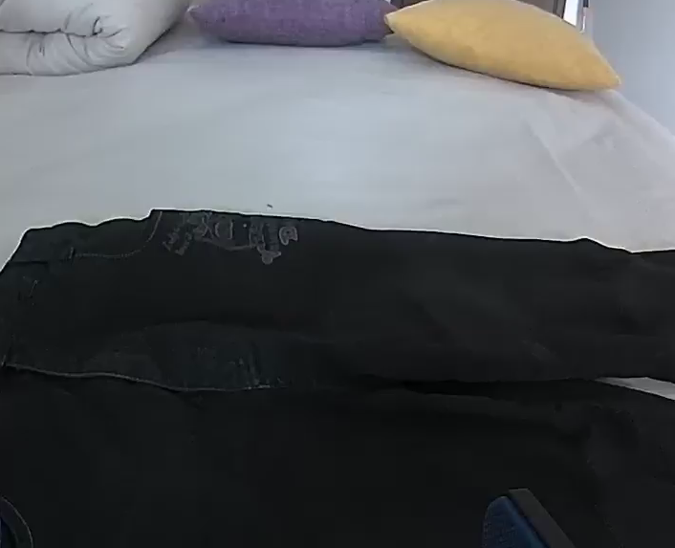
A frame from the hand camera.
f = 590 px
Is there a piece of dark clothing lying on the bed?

Yes, a dark pair of trousers is laid out on the bed.

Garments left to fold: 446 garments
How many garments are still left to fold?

There are 446 garments left to fold.

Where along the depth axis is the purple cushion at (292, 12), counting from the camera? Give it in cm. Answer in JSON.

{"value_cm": 121.3}

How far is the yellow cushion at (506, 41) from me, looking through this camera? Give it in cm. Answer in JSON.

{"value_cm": 110.4}

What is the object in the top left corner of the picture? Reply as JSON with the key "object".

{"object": "folded white bedding"}

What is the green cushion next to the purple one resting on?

It's yellow, not green, and rests on the bed.

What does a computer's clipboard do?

It temporarily holds something you have copied or cut so that you can paste it elsewhere.

